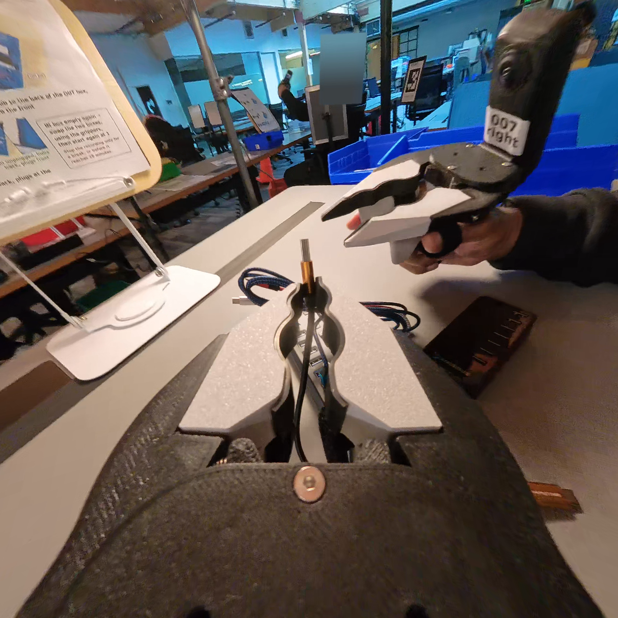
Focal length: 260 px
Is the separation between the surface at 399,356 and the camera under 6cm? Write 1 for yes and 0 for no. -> 0
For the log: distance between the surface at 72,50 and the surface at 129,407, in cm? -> Roughly 44.1cm.
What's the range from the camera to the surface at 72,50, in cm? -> Roughly 32.2cm.
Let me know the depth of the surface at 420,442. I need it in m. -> Roughly 0.062m.
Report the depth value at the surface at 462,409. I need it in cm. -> Roughly 6.8cm.
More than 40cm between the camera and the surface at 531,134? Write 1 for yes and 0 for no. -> 0
